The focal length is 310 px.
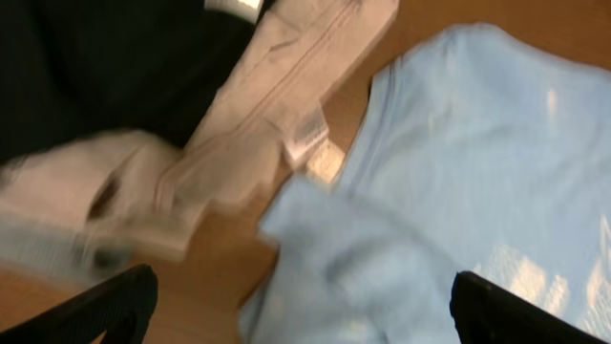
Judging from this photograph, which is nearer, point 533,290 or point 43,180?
point 43,180

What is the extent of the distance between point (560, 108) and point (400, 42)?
15.2 centimetres

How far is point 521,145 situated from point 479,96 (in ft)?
0.176

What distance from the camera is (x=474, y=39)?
261 millimetres

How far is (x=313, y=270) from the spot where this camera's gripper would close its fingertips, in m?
0.131

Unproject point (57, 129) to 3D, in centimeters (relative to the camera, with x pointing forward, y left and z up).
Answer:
(11.7, 9.5, 1.6)

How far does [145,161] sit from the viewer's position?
0.446 feet

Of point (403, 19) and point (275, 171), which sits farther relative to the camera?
point (403, 19)

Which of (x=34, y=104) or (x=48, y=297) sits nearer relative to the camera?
(x=34, y=104)

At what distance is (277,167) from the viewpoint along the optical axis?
22.3 cm

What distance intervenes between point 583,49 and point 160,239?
373 millimetres

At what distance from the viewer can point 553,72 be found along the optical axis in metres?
0.268

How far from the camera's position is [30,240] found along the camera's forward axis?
0.541 feet

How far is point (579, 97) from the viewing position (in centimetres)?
26.9

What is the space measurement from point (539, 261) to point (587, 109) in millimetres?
141

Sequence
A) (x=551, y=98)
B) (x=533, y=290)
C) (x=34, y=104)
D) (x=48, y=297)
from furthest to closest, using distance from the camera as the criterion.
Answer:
1. (x=551, y=98)
2. (x=533, y=290)
3. (x=48, y=297)
4. (x=34, y=104)

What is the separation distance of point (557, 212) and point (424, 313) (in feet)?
0.463

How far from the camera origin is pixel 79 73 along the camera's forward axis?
0.118 metres

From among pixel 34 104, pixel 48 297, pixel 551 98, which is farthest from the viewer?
pixel 551 98

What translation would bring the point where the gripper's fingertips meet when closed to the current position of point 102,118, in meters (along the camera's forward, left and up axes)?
(0.025, 0.079, 0.055)

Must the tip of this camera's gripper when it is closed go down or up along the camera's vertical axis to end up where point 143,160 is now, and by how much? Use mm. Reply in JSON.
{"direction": "up", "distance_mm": 39}

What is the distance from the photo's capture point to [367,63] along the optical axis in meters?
0.244

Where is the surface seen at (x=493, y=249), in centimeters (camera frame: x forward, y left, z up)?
(24.1, -14.6, -6.0)

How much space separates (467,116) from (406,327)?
0.172 m

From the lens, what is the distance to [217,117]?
0.164 metres

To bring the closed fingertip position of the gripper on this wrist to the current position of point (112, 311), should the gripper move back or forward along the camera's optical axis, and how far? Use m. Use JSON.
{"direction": "back", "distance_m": 0.021}

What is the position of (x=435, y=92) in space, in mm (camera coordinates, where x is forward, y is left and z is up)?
(250, -105, 65)
